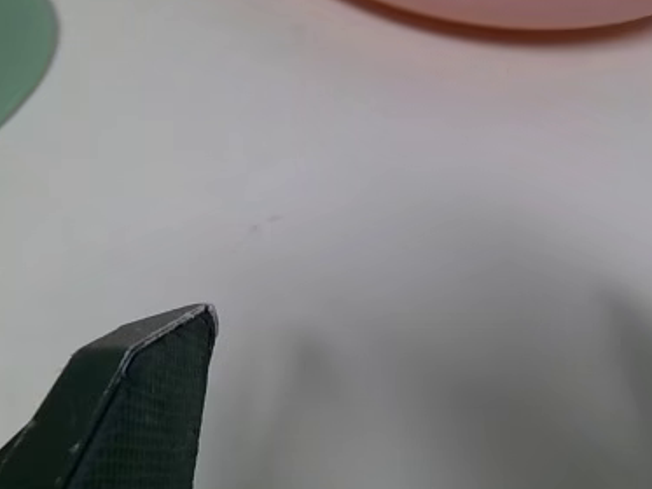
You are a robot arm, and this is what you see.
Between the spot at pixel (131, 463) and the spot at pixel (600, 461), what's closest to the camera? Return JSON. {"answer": "spot at pixel (131, 463)"}
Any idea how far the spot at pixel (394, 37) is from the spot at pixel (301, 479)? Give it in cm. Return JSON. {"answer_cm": 14.2}
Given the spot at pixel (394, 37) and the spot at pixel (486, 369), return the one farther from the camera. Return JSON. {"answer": "spot at pixel (394, 37)"}
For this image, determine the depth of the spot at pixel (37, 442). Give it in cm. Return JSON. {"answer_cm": 6.5}
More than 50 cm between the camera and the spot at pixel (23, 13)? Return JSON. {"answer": false}
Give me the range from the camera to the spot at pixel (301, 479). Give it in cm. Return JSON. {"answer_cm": 12.0}
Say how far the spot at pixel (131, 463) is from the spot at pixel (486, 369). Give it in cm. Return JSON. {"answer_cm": 8.3}
